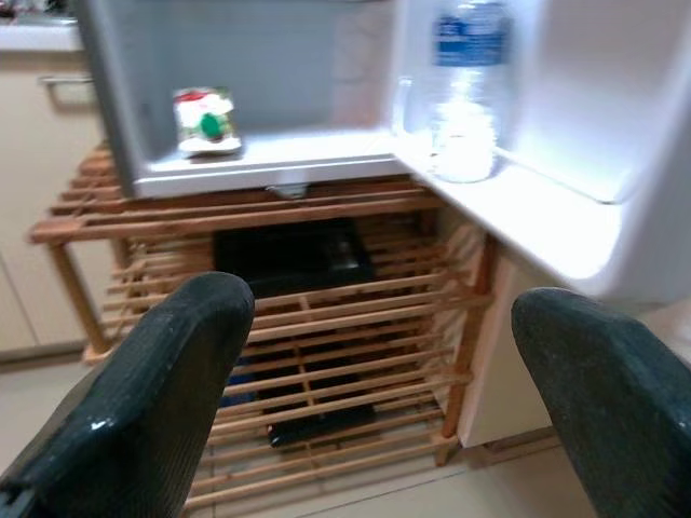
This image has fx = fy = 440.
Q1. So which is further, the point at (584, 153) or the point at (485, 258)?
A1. the point at (485, 258)

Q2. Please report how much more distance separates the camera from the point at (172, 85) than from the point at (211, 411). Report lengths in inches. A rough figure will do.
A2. roughly 21 inches

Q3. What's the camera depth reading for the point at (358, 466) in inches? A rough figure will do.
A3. roughly 35 inches

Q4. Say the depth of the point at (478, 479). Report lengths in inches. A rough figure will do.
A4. roughly 35 inches

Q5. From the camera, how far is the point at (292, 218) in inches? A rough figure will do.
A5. roughly 20 inches

